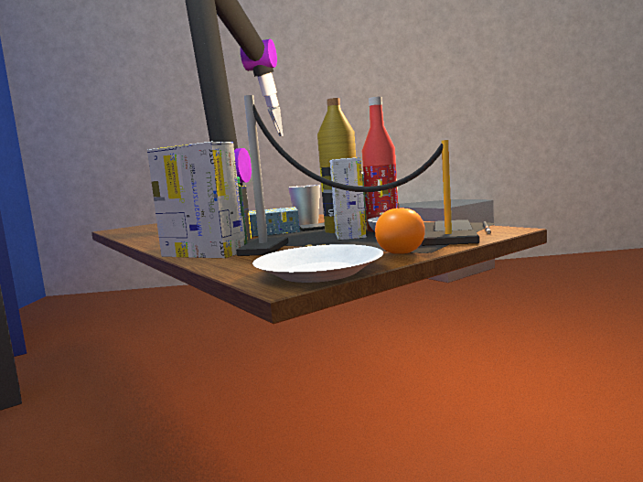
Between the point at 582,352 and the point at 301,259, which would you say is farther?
the point at 582,352

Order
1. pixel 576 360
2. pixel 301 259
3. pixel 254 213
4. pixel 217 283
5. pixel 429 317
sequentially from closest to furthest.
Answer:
1. pixel 217 283
2. pixel 301 259
3. pixel 254 213
4. pixel 576 360
5. pixel 429 317

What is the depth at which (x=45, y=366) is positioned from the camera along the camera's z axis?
2327mm

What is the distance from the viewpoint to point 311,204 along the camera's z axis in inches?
49.94

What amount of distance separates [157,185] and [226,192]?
6.05 inches

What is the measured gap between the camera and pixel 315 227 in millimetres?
1164

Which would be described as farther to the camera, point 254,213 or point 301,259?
point 254,213

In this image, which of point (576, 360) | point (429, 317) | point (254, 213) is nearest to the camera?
point (254, 213)

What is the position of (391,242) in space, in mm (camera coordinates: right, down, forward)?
(113, 3, 748)

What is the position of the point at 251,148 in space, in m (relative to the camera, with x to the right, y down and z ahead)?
(-0.137, -0.180, 0.896)

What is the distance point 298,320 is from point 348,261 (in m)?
2.02

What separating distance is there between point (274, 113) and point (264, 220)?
101.3cm

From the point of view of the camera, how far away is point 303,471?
53.27 inches

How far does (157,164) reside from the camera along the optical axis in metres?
0.91

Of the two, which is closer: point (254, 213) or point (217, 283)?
point (217, 283)

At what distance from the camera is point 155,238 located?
126.6cm

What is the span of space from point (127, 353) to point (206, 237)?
181.2 centimetres

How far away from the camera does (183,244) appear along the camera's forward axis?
91.6 centimetres

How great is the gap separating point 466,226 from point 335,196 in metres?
0.28

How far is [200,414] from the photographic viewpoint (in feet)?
5.66

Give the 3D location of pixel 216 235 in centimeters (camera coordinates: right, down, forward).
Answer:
(-19.9, -1.1, 87.2)

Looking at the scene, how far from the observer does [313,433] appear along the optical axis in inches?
60.57

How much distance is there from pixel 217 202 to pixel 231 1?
847 millimetres
